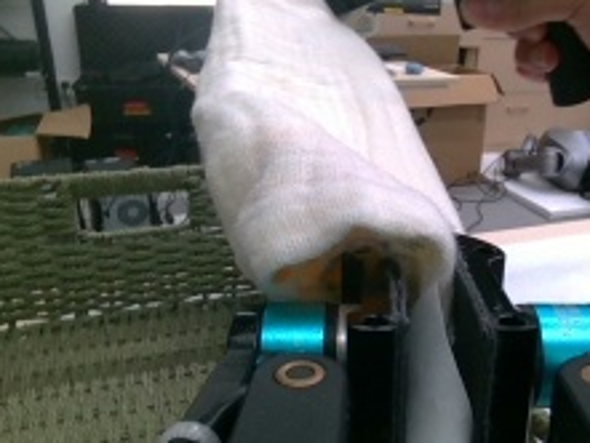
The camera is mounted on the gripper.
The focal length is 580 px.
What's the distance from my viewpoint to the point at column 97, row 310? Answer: approx. 0.47 m
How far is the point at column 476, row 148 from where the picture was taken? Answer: approx. 2.76 m
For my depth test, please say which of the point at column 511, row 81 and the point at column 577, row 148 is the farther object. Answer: the point at column 511, row 81
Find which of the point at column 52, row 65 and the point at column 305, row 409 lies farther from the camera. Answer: the point at column 52, row 65
